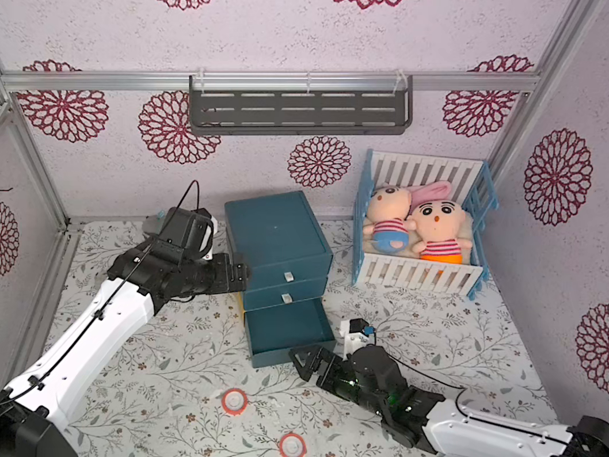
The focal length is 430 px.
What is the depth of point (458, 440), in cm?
57.3
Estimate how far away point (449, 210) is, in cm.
102.7
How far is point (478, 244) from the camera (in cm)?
106.7
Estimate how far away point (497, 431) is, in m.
0.528
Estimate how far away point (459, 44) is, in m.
0.912
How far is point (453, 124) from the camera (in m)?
1.075
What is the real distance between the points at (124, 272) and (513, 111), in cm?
100.5
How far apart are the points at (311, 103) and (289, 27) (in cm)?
15.8
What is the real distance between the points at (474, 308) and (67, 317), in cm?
99.5
